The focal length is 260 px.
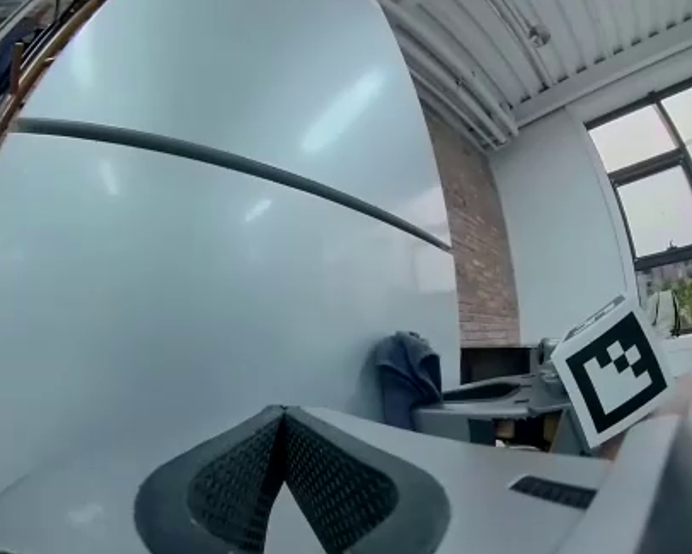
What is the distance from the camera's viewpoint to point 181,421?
0.12 metres

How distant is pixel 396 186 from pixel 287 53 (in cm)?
20.4

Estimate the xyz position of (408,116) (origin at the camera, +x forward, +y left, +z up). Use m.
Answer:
(0.399, -0.113, 0.262)

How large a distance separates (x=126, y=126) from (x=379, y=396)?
29.9 cm

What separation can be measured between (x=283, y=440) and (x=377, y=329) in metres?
0.16

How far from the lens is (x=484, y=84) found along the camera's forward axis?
7.344 ft

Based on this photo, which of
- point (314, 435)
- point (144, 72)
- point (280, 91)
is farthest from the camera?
point (280, 91)

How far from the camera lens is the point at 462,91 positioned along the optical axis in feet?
6.43

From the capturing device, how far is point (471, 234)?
1960mm

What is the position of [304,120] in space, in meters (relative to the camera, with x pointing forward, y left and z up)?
(0.228, 0.034, 0.153)

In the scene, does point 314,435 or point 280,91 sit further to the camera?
point 280,91

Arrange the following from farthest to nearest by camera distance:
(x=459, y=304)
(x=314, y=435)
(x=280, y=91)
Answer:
(x=459, y=304)
(x=280, y=91)
(x=314, y=435)

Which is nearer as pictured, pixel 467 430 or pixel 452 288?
pixel 467 430

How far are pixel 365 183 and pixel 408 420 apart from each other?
23.0 centimetres

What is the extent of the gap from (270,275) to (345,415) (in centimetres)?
12.2

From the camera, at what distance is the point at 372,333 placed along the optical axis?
23.4 centimetres

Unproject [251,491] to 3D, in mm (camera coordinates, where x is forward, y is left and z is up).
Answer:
(70, 28, -76)

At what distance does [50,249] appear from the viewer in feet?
0.28

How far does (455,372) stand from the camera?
349 mm

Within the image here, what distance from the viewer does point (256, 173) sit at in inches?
7.16

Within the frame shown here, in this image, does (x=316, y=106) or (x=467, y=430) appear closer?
(x=467, y=430)

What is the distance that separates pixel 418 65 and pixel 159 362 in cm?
240.6

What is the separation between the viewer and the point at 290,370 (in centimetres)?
17.3
